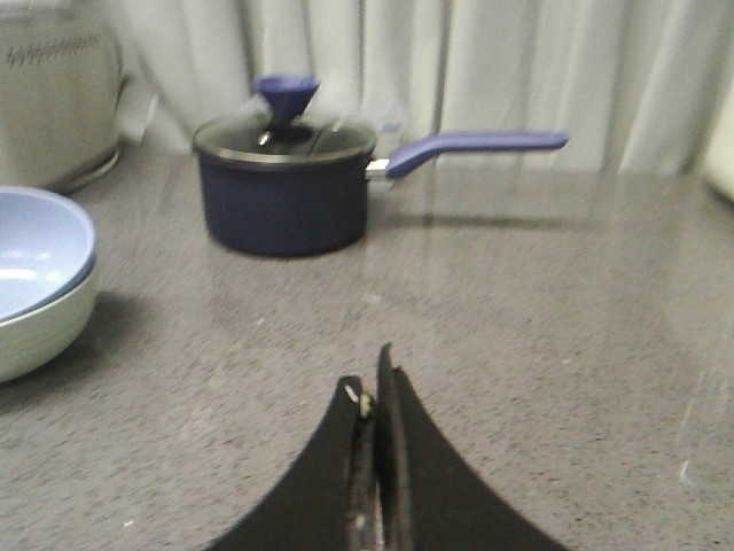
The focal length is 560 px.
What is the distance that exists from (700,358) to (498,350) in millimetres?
128

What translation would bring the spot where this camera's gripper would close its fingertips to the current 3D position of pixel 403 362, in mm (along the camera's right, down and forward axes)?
(20, 32, 244)

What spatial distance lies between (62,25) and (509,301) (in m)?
0.526

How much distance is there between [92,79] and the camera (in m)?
0.645

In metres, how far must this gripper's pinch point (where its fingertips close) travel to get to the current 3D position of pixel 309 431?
0.199

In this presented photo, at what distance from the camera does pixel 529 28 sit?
26.19 inches

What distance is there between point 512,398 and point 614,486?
72 millimetres

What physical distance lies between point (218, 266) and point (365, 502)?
43.0cm

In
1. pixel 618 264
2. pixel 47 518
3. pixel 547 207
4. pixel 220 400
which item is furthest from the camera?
pixel 547 207

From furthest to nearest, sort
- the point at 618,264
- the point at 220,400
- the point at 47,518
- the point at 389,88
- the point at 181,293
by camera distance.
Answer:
1. the point at 389,88
2. the point at 618,264
3. the point at 181,293
4. the point at 220,400
5. the point at 47,518

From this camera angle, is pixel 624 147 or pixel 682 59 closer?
pixel 682 59

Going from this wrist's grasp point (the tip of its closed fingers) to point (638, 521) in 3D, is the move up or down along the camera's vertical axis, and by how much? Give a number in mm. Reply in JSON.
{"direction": "down", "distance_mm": 84}

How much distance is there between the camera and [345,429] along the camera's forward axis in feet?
0.293

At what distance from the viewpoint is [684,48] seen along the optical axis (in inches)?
25.34

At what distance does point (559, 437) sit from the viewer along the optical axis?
30.1 centimetres

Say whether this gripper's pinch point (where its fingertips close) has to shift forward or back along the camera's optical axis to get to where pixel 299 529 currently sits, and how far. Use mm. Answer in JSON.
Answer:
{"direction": "back", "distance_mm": 52}

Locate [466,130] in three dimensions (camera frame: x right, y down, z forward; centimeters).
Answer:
(12.3, -17.1, 72.5)

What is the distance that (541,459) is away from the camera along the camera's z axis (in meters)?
0.287

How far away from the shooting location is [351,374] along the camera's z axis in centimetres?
35.1

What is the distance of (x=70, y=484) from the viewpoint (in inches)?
10.75

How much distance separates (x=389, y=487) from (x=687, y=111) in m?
0.737

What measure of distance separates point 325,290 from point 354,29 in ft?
1.278

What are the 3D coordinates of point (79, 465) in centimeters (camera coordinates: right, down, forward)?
(-14.6, 10.1, 28.4)

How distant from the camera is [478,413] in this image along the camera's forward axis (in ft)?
1.041

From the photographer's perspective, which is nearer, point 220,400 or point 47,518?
point 47,518

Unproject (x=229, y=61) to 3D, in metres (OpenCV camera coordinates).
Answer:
(-0.179, -0.256, 0.716)

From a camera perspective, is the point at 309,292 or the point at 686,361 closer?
the point at 686,361
